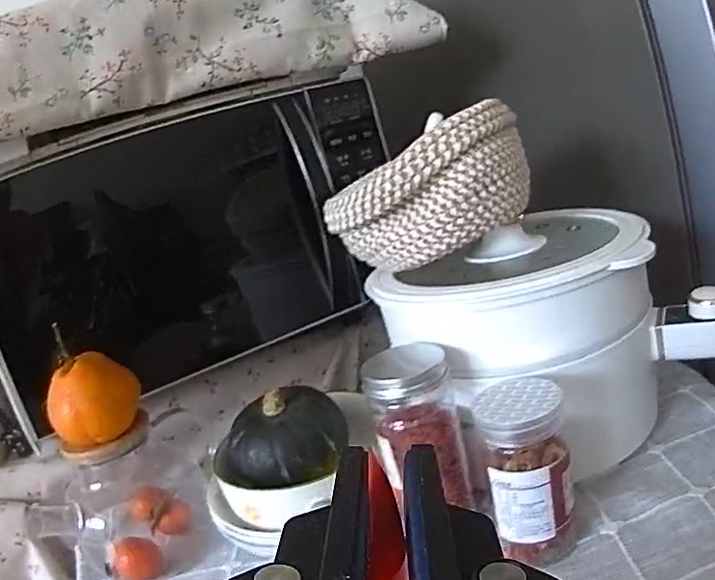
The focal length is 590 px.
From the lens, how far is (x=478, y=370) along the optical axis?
394mm

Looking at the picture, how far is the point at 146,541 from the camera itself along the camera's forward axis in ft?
1.486

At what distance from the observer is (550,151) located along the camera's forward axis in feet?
2.171

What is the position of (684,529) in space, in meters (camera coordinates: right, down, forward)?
(0.221, 0.162, 0.335)

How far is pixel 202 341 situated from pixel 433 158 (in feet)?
0.994

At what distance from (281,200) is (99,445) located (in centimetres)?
30.0

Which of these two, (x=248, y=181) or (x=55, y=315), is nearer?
(x=55, y=315)

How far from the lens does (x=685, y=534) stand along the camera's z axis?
33.0 cm

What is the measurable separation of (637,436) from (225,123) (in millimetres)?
467

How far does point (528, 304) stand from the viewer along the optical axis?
37.1cm

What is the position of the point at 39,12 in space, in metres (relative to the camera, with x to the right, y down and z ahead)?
(-0.293, -0.255, 0.445)

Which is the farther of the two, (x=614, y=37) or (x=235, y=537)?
(x=614, y=37)

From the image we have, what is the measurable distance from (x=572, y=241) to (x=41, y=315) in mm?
463

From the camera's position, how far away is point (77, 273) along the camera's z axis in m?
0.504

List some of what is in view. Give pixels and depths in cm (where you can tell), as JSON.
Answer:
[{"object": "microwave", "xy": [155, 251], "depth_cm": 54.1}, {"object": "red spoon", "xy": [379, 559]}]

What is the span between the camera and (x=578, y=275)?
0.364 metres

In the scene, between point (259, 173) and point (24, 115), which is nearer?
point (24, 115)

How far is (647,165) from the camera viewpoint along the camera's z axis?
555 millimetres
